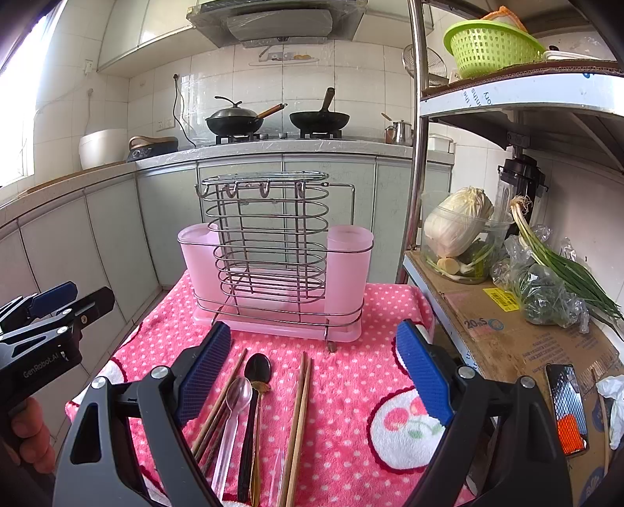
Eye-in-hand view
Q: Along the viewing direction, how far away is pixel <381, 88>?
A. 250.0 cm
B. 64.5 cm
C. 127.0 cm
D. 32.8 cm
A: C
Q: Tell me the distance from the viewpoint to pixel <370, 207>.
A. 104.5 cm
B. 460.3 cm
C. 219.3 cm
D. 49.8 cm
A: A
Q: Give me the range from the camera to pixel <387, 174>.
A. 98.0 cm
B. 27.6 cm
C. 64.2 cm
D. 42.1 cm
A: A
